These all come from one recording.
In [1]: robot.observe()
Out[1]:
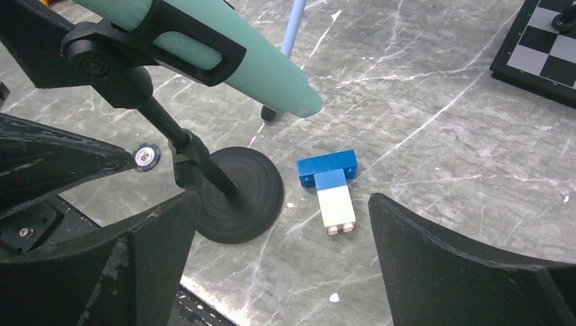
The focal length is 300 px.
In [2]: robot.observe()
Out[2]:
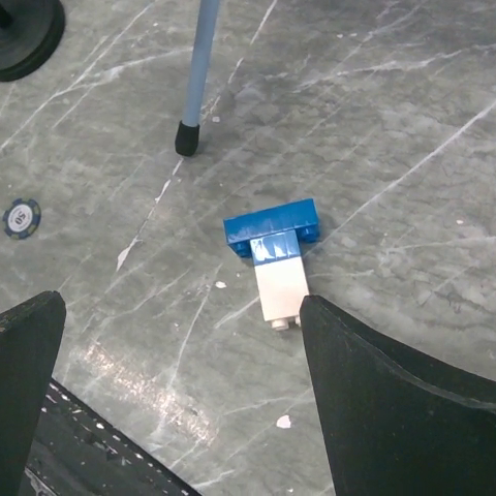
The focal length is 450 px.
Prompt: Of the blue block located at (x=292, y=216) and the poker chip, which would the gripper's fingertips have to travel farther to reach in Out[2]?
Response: the poker chip

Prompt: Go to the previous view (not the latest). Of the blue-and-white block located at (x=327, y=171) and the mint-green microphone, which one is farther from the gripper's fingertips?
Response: the blue-and-white block

